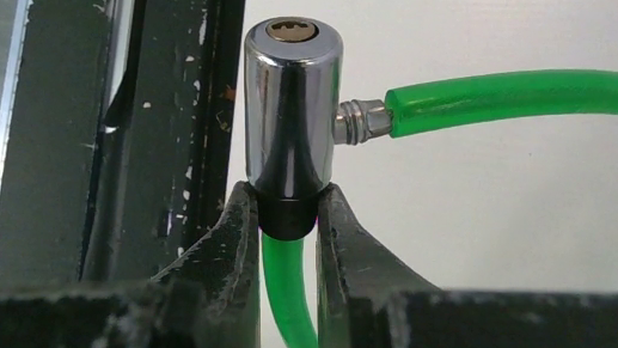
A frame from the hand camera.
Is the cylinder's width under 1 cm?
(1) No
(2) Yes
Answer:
(1) No
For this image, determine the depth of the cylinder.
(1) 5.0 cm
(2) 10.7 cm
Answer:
(2) 10.7 cm
